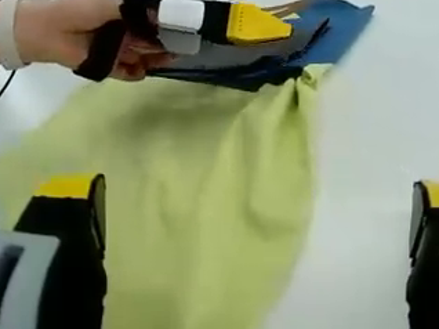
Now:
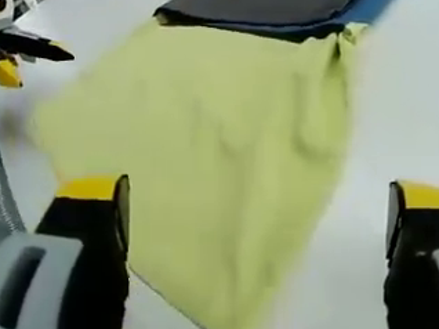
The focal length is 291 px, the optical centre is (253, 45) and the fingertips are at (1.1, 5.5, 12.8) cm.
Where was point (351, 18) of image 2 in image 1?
[312, 59]
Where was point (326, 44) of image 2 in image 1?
[283, 91]
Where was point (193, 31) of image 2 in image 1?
[144, 82]
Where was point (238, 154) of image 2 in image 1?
[175, 226]
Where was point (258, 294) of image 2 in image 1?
out of view
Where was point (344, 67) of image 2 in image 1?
[303, 116]
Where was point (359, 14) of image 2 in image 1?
[322, 53]
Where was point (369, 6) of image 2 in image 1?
[333, 43]
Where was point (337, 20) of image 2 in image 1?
[296, 62]
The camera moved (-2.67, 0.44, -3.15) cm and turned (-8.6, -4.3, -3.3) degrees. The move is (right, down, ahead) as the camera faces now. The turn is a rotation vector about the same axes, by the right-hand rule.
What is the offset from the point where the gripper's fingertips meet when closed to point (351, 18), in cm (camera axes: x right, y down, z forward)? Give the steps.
In image 1: (312, 59)
Lens distortion: too large to triangulate
Depth ≈ 27.3 cm
Right of the camera ≈ 9.5 cm
Down from the camera ≈ -2.6 cm
Offset = (right, down, depth) - fingertips = (9.5, -2.6, 27.3) - (1.1, 5.5, 12.8) = (8.4, -8.1, 14.5) cm
Between the fingers? no
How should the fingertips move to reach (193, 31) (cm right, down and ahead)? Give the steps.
In image 1: (144, 82)
Lens distortion: too large to triangulate
Depth ≈ 37.2 cm
Right of the camera = (x - centre x) * depth / focal length = (193 - 253) * 37.2 / 291 = -7.7 cm
Down from the camera = (y - centre y) * depth / focal length = (31 - 45) * 37.2 / 291 = -1.8 cm
Offset = (right, down, depth) - fingertips = (-7.7, -1.8, 37.2) - (1.1, 5.5, 12.8) = (-8.8, -7.3, 24.4) cm
Between the fingers? no
